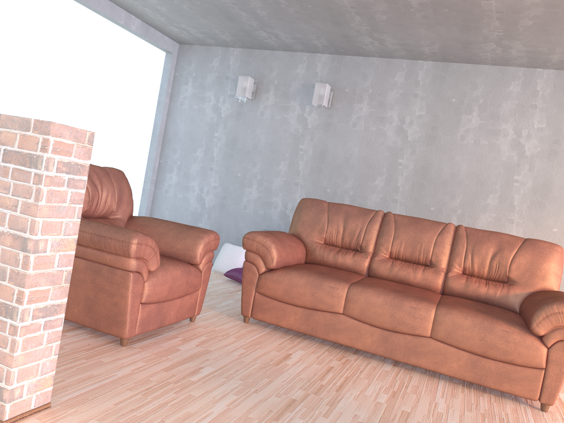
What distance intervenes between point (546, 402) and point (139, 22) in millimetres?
4873

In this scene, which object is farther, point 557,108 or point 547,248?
point 557,108

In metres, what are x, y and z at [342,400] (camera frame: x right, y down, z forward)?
(0.30, 0.94, 2.42)

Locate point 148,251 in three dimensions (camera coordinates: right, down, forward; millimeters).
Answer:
(-710, 212, 2595)

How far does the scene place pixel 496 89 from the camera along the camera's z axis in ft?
14.8

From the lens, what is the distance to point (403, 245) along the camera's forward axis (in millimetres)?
3753

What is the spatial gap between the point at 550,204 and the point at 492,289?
1.41 metres

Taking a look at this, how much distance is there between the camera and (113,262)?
2.54 metres

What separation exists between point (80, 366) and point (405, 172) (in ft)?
11.5

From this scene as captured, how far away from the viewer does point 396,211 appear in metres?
4.81

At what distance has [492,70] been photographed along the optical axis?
4529 millimetres

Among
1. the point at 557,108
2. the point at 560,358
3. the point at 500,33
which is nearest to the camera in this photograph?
the point at 560,358

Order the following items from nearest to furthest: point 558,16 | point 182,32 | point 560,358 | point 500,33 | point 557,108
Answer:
point 560,358, point 558,16, point 500,33, point 557,108, point 182,32

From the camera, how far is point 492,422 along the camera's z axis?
249 centimetres

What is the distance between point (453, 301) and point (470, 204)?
1.59 meters

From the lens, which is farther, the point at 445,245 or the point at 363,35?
the point at 363,35

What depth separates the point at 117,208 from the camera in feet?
10.8

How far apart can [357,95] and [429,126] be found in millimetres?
798

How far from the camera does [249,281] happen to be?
3.45 m

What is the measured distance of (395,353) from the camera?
3.07m

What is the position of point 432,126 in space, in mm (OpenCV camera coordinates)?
(1448, -821, 4711)

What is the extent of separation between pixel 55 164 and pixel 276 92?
387 cm

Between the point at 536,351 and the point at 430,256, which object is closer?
the point at 536,351
